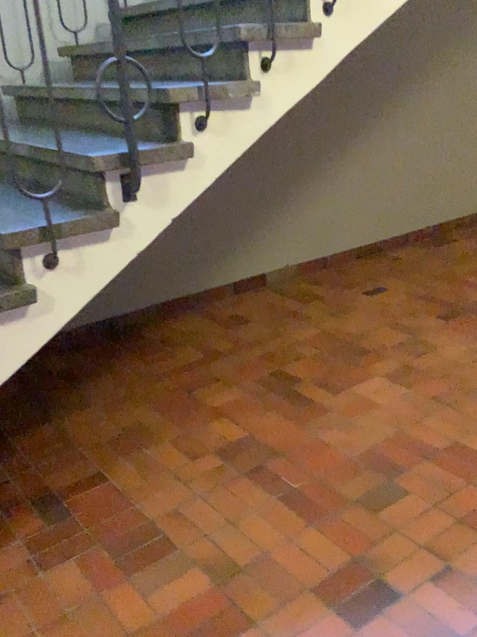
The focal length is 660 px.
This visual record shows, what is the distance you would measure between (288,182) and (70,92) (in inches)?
83.3

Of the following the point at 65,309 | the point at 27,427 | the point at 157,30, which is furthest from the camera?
the point at 27,427

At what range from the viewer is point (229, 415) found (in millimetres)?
3033

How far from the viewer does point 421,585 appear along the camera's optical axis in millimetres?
2030

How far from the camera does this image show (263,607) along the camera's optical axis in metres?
1.99

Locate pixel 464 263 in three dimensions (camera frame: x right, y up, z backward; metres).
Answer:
(1.67, 0.41, -4.83)

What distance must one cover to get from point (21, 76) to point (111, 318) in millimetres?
1519

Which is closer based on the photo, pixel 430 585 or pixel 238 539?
pixel 430 585

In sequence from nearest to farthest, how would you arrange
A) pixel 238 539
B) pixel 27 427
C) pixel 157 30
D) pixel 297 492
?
pixel 238 539
pixel 297 492
pixel 157 30
pixel 27 427

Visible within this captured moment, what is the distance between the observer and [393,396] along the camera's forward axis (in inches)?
122

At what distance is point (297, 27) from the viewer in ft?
7.48

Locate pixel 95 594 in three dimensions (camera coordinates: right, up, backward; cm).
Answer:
(-44, -85, -208)

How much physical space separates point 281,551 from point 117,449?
93 cm

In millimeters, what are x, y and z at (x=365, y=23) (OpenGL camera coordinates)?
(478, 1106, -2433)

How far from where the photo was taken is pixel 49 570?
2.18 m

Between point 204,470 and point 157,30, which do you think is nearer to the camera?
point 204,470

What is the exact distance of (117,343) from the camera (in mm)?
3838

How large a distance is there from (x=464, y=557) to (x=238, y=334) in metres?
2.01

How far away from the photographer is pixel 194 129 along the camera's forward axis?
2.14m

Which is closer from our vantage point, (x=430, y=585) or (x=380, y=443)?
(x=430, y=585)

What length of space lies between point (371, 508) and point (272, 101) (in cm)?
148

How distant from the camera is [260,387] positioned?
10.7 ft

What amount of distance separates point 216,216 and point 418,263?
1.61 metres
